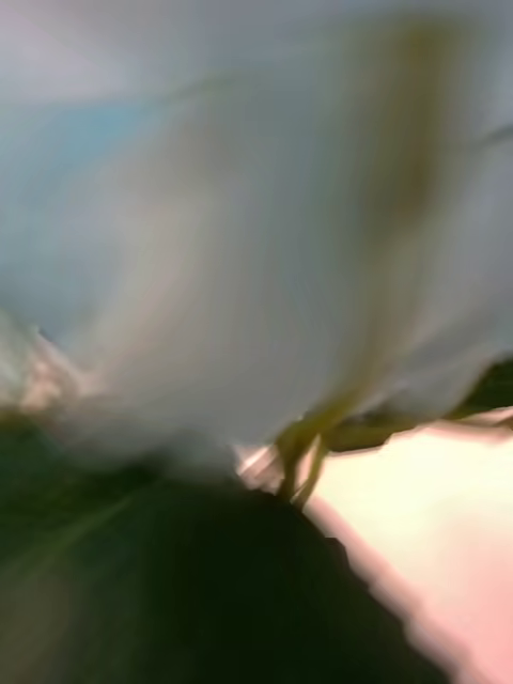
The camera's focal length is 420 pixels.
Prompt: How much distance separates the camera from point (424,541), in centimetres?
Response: Roughly 39.3 centimetres.

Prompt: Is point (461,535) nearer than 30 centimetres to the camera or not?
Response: No.

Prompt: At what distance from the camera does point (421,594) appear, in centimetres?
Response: Roughly 36.7 centimetres.

